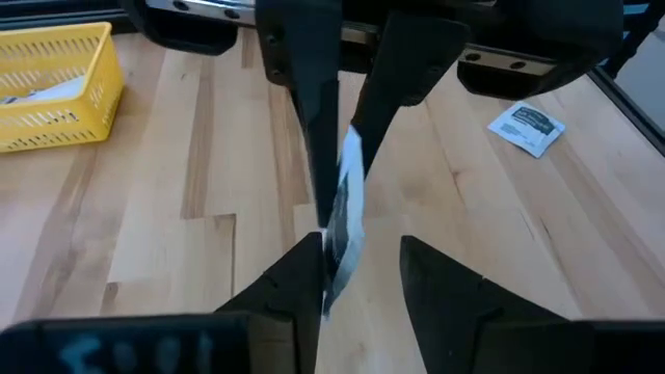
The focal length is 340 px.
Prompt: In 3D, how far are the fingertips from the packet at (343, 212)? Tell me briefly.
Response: Straight-line range from the fingertips to the packet at (343, 212): 0.6 inches.

